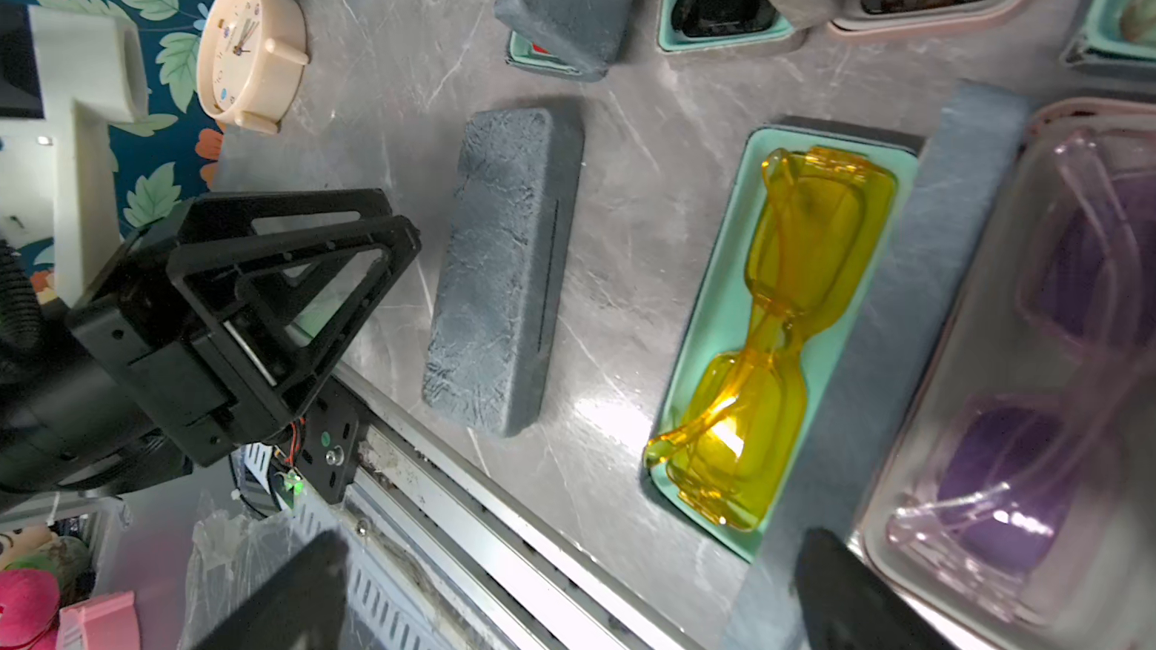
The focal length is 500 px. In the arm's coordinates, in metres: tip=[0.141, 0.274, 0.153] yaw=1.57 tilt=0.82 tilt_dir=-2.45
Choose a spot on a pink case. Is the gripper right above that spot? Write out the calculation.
Pink case: pixel (957, 395)
Going straight down, the gripper lands at: (738, 449)
Gap right in the image ≈ 0.073 m
Gap up in the image ≈ 0.023 m
Image right, in the arm's axes = (cos(yaw), sin(yaw)) = (cos(1.57), sin(1.57)) = (0.001, 1.000)
Image up, in the arm's axes = (-sin(yaw), cos(yaw)) = (-1.000, 0.001)
Move = gap right * image right + gap up * image up = 0.073 * (0.001, 1.000) + 0.023 * (-1.000, 0.001) = (-0.023, 0.073) m
Target = tip + move = (0.141, 0.274) + (-0.023, 0.073) = (0.118, 0.347) m
Distance to move = sqrt((-0.023)^2 + 0.073^2) = 0.077 m
Lined up (within 0.02 m)? 0.077 >= 0.02, so no
